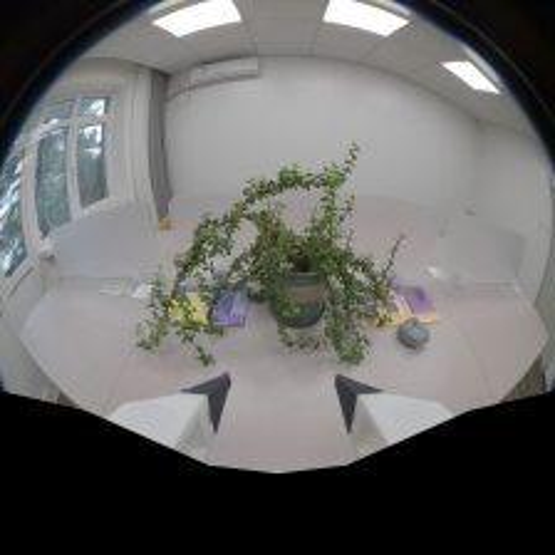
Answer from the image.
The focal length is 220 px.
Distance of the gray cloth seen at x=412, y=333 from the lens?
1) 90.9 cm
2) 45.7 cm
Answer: 2) 45.7 cm
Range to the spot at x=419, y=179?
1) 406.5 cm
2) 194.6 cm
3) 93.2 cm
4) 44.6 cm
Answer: 2) 194.6 cm
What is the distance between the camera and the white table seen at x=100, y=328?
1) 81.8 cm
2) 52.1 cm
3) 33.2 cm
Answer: 2) 52.1 cm
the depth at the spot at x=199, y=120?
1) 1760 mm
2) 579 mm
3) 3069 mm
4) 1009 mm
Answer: 1) 1760 mm
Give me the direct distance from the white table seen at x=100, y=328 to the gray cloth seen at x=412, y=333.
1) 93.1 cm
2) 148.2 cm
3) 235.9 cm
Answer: 1) 93.1 cm
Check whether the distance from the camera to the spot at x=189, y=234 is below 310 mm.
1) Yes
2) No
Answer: 2) No
